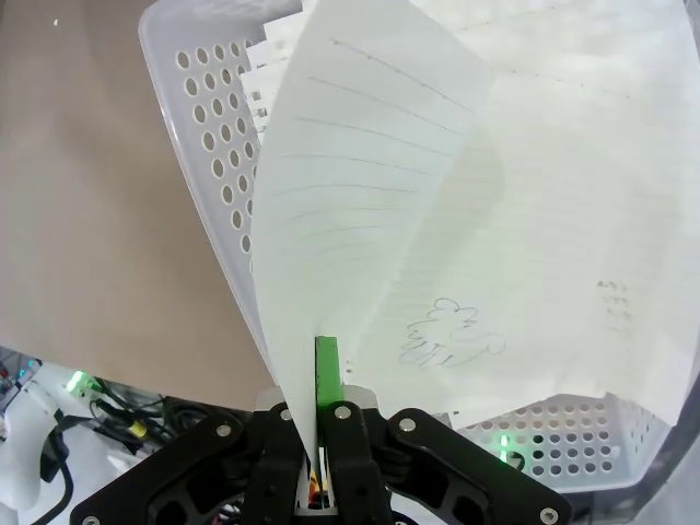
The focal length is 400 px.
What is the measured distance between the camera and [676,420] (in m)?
0.14

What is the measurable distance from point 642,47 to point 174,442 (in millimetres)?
198

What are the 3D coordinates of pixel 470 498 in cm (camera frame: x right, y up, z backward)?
(2.8, -5.3, -8.0)

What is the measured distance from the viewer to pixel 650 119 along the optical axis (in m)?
0.11

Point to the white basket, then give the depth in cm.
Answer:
(198, 164), 14.8 cm

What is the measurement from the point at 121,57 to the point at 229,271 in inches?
6.63

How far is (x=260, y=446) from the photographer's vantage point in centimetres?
9.6

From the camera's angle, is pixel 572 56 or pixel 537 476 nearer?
pixel 572 56

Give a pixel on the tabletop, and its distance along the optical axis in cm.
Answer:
(89, 242), 30.0 cm

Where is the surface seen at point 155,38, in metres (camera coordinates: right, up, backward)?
(-0.072, 0.086, -0.116)

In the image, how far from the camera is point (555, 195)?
0.15 m

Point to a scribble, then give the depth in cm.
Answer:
(443, 334), 21.3 cm

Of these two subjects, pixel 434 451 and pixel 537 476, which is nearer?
pixel 434 451

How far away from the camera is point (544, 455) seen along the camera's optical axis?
8.57 inches

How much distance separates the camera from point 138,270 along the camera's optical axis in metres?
0.30

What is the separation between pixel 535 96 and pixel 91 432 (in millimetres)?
1211

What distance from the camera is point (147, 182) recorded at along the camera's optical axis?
0.25m

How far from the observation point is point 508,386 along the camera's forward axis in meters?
0.23

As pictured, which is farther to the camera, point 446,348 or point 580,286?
point 446,348

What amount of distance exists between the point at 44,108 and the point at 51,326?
31.7cm
